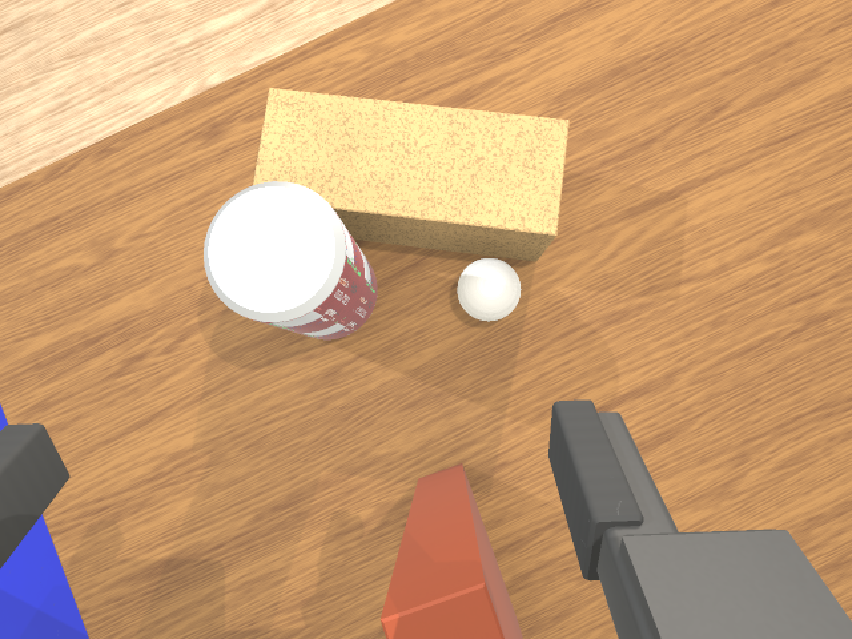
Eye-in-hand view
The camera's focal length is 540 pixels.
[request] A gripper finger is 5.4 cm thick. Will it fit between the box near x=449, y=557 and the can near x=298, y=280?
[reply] yes
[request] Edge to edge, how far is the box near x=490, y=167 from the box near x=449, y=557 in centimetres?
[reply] ~13.8 cm
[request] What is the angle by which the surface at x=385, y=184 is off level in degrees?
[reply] ~0°
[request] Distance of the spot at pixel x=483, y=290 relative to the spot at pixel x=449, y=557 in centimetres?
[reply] ~17.5 cm
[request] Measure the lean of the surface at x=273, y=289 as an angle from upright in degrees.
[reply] ~90°
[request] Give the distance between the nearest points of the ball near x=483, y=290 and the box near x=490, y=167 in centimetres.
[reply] ~0.6 cm
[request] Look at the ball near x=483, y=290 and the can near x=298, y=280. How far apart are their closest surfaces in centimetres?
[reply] ~5.3 cm
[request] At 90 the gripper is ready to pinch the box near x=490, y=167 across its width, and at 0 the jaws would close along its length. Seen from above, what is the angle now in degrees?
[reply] ~10°
